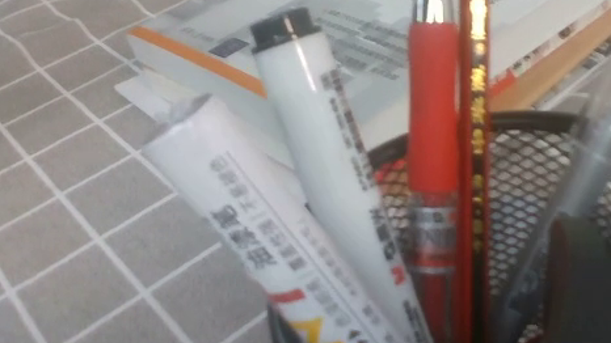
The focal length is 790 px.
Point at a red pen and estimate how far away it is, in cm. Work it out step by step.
Position in the image: (433, 33)
Opposite edges: (408, 166), (456, 167)
Size in pixels = √((456 - 408)² + (167 - 166)²) = 48 px
Real size ≈ 1.1 cm
Distance from the camera = focal length × real size / size in pixels = 790 × 1.1 / 48 = 18.1 cm
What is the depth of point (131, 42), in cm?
41.4
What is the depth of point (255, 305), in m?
0.29
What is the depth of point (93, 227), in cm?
34.6
